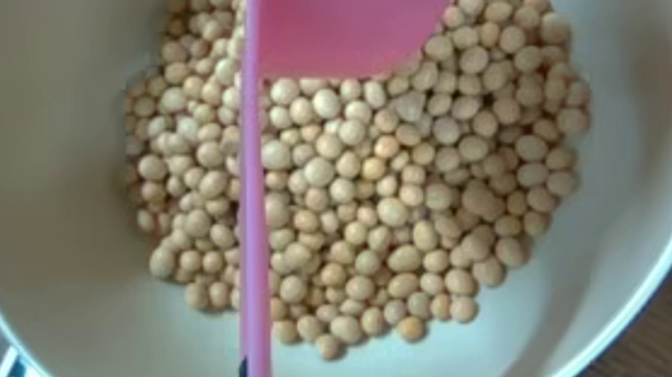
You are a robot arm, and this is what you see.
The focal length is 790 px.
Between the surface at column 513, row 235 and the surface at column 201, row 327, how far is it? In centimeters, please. Around 8.2 cm, point to point.
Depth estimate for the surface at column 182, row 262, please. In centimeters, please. Roughly 21.0 cm.
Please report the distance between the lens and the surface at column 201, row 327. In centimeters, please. It's 20.2 cm away.
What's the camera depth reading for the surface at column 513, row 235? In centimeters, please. It's 19.5 cm away.
